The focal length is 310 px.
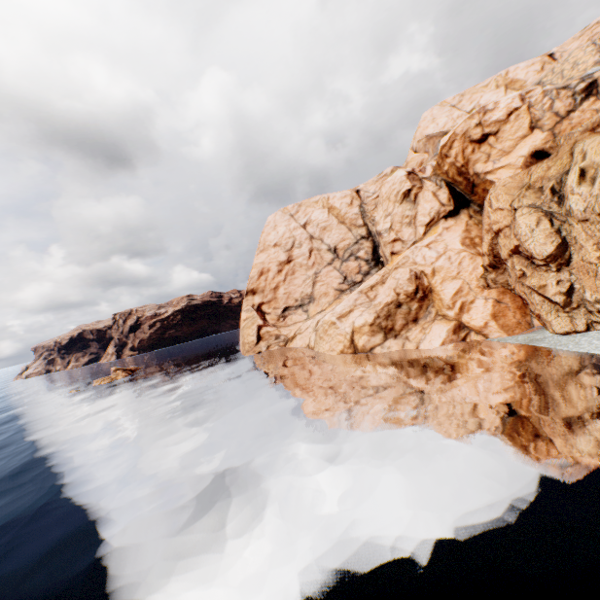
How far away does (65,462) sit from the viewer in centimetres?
2405

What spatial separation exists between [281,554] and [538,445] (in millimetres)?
11346

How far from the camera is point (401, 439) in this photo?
16163 mm

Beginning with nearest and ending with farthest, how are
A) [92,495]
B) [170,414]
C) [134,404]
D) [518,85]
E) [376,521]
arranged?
[376,521]
[92,495]
[170,414]
[134,404]
[518,85]

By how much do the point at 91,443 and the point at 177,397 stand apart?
9.68m

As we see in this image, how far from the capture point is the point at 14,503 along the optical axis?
762 inches

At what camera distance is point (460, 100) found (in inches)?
2482

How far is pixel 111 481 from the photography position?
19.1 metres

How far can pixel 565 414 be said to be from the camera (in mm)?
14827

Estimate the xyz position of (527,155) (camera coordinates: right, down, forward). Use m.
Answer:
(24.29, -15.47, 33.35)

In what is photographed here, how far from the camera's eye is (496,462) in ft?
41.9

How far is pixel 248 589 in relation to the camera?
31.8 ft

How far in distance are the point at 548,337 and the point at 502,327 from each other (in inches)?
185

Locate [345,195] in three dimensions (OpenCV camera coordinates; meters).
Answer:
(9.07, -20.63, 61.90)

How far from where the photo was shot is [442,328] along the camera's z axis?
105 ft

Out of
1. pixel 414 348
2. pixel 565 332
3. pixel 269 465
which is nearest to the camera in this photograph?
pixel 269 465

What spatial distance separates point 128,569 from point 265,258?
5744 cm

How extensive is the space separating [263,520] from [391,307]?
26817 mm

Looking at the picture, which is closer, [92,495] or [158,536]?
[158,536]

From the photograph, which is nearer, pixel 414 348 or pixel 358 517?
pixel 358 517

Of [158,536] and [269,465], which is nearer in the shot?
[158,536]

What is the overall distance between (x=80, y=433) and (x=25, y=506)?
13138 millimetres

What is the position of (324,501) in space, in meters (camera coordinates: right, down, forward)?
(1.01, 8.38, 12.87)
